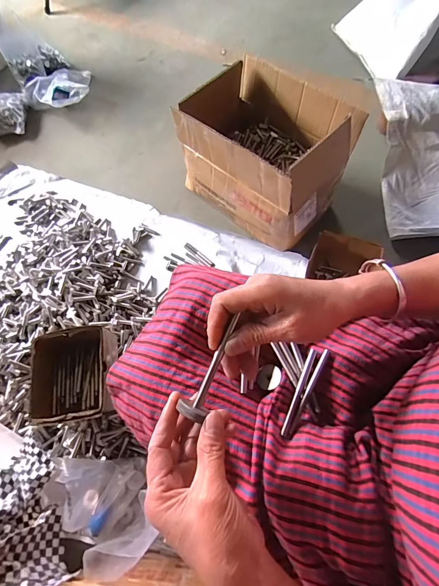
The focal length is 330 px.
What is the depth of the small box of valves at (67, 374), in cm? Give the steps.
Edges: (74, 326), (74, 420)
True size ≈ 17.3 cm
Apparent size = 420 - 326 = 94 px
Depth = focal length * true size / apparent size = 330 * 17.3 / 94 = 60.7 cm
